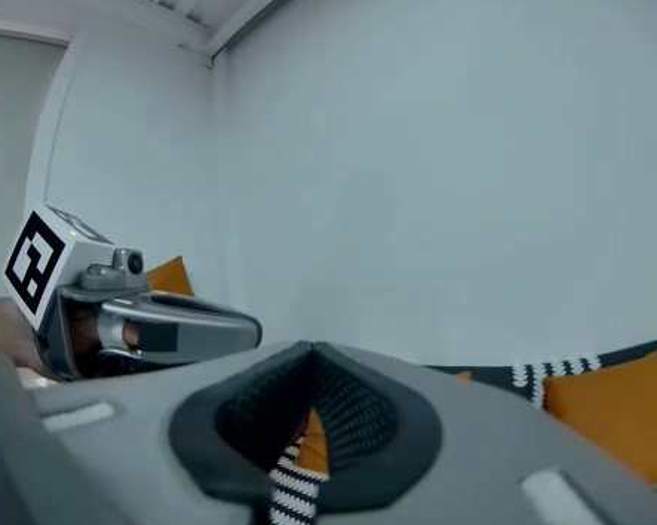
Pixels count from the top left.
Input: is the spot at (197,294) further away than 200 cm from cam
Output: No
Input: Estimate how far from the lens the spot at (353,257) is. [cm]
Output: 89.4 cm
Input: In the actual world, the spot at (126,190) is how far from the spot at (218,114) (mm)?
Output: 760 mm
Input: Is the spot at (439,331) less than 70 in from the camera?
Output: Yes
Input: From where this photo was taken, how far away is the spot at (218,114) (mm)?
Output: 1168 mm
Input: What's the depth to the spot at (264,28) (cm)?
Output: 98.3 cm
